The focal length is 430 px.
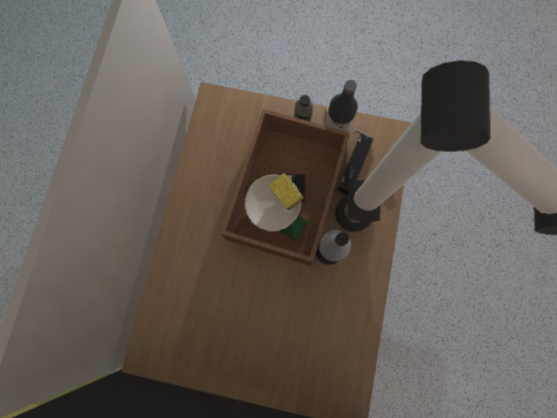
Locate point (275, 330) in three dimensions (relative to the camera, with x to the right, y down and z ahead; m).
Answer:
(-0.008, 0.343, 1.222)

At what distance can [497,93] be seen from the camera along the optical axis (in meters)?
2.11

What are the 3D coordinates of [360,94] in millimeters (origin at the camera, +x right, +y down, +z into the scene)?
(404, -561, 2112)

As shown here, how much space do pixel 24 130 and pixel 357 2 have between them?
5.892 ft

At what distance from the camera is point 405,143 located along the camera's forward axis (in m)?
0.69

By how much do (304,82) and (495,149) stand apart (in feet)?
5.36

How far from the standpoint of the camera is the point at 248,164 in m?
1.20

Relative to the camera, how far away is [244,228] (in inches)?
50.35

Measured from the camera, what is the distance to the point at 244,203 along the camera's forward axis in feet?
4.25

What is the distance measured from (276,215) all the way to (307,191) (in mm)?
128

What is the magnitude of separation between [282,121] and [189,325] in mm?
642

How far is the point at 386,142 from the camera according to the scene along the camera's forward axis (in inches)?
52.67

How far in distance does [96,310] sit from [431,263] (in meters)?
1.43

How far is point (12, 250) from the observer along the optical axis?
1.95m

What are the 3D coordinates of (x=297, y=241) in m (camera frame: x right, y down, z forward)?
(0.056, 0.095, 1.271)

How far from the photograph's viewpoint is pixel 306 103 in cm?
121.7

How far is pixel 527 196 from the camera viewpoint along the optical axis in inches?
26.79

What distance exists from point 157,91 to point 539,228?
3.117ft
